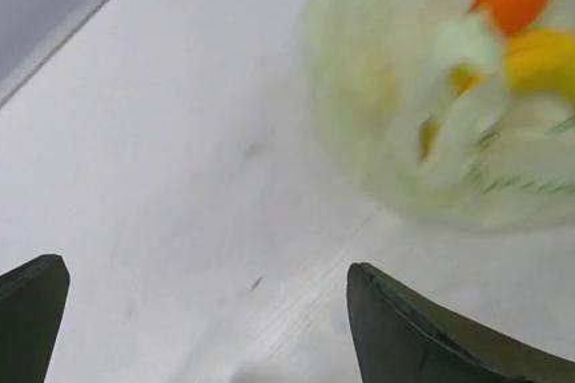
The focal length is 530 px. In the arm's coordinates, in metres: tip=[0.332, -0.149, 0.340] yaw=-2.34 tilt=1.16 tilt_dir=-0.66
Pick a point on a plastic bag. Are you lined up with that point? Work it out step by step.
Plastic bag: pixel (513, 161)
Spot straight below the gripper: (311, 323)
Offset right in the picture ≈ 0.174 m
Offset up in the picture ≈ 0.134 m
Picture right, in the arm's axes = (cos(yaw), sin(yaw)) = (cos(-2.34), sin(-2.34)) = (-0.696, -0.718)
Picture up, in the arm's axes = (-sin(yaw), cos(yaw)) = (0.718, -0.696)
Move = offset right × picture right + offset up × picture up = 0.174 × (-0.696, -0.718) + 0.134 × (0.718, -0.696) = (-0.025, -0.218) m
Goal = tip + move = (0.332, -0.149) + (-0.025, -0.218) = (0.307, -0.367) m
Distance to move = √((-0.025)² + (-0.218)²) = 0.219 m
Lined up (within 0.02 m)? 0.219 ≥ 0.02, so no
